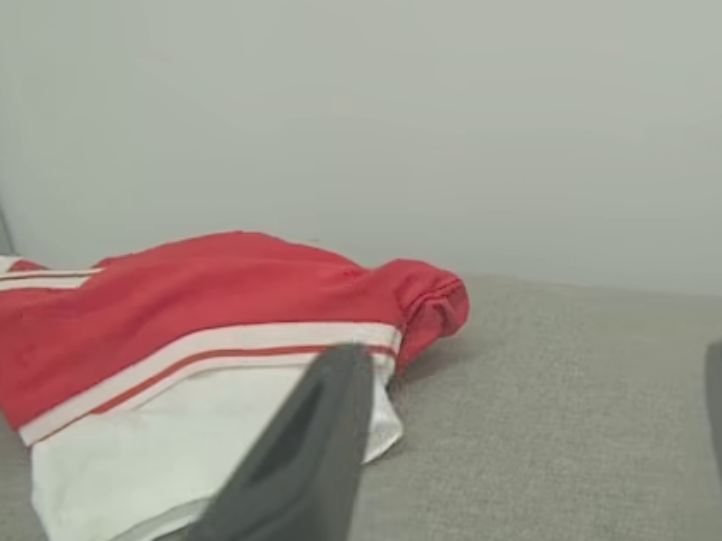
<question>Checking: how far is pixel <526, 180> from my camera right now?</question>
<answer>69.0 cm</answer>
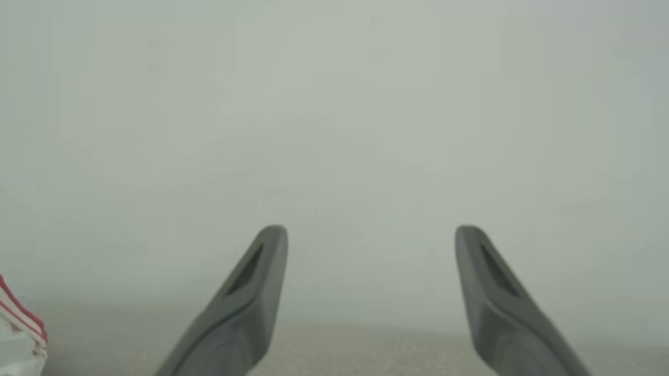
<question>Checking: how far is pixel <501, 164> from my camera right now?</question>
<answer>49.7 cm</answer>
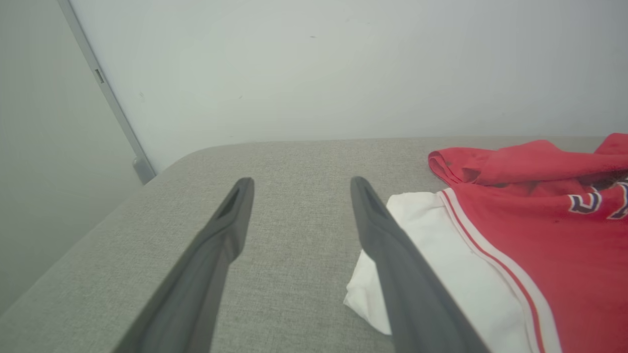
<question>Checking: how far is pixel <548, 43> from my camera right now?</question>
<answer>45.0 cm</answer>
